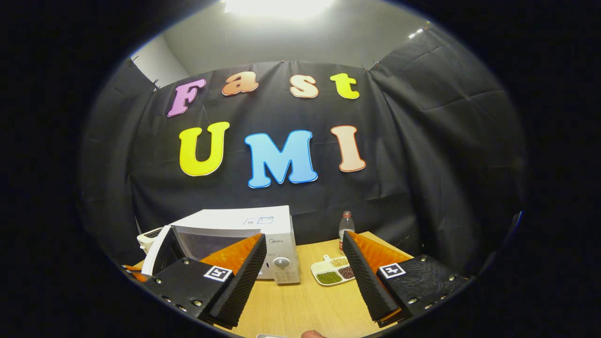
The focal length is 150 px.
Estimate how far from the lens the spot at [209, 103] is.
=> It's about 27.1 in away.
Estimate how far from the lens the microwave seen at [244, 230] is.
=> It's about 13.5 in away.
Estimate how far from the lens the spot at [206, 80] is.
=> It's about 27.4 in away.
Estimate how far from the lens the plastic bottle seen at [344, 226] is.
=> It's about 21.0 in away.
Estimate how far from the lens the spot at [390, 169] is.
=> It's about 30.0 in away.
Estimate how far from the lens the spot at [270, 114] is.
=> It's about 29.1 in away.
Find the depth of the spot at [295, 252].
=> It's roughly 13.9 in from the lens.
